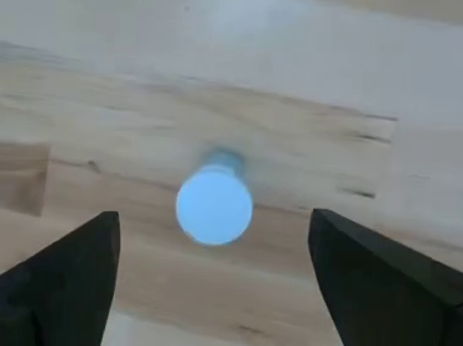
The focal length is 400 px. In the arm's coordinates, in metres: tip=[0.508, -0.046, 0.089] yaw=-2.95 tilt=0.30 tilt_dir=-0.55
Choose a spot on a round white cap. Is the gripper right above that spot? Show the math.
Round white cap: pixel (214, 206)
Spot straight below the gripper: (229, 205)
Error right in the picture: about -0.005 m
Error up in the picture: about -0.001 m
Picture right, in the arm's axes = (cos(yaw), sin(yaw)) = (cos(-2.95), sin(-2.95)) = (-0.982, -0.190)
Picture up, in the arm's axes = (-sin(yaw), cos(yaw)) = (0.190, -0.982)
Move = error right * picture right + error up * picture up = -0.005 * (-0.982, -0.190) + (-0.001) * (0.190, -0.982) = (0.005, 0.002) m
Target = tip + move = (0.508, -0.046) + (0.005, 0.002) = (0.513, -0.044) m
Length of the move = sqrt(0.005^2 + 0.002^2) = 0.005 m
Lined up (within 0.02 m)? 0.005 < 0.02, so yes
